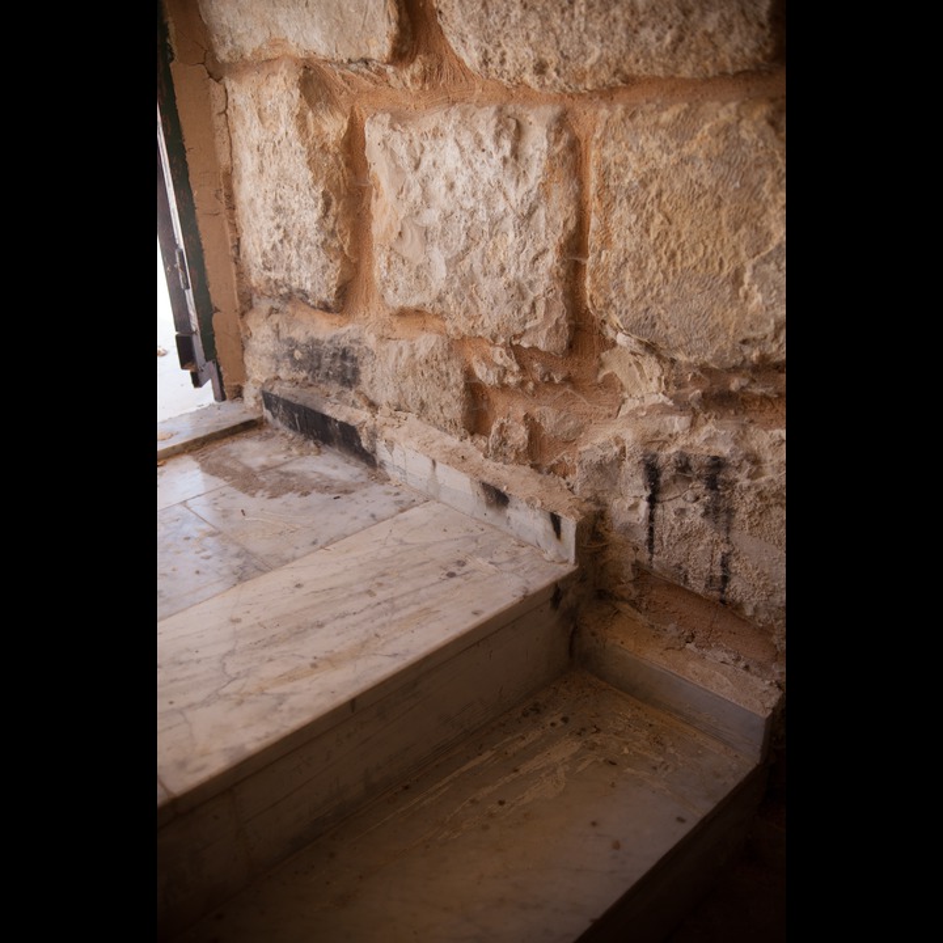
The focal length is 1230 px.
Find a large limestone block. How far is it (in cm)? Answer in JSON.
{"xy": [692, 229], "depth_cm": 151.9}
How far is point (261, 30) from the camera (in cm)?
197.1
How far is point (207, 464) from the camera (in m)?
2.168
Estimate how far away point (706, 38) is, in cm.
141.7
